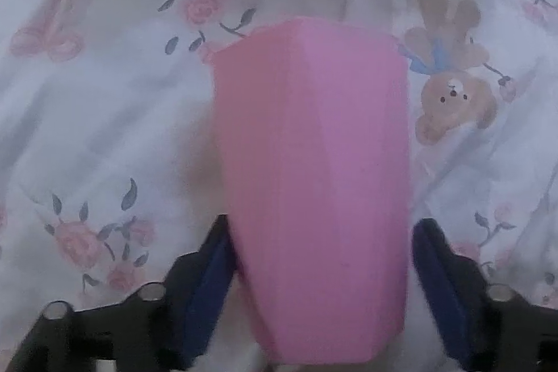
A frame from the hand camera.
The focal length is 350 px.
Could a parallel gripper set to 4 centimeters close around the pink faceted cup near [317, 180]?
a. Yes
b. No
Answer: b.
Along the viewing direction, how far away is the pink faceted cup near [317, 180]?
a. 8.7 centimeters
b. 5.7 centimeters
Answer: a.
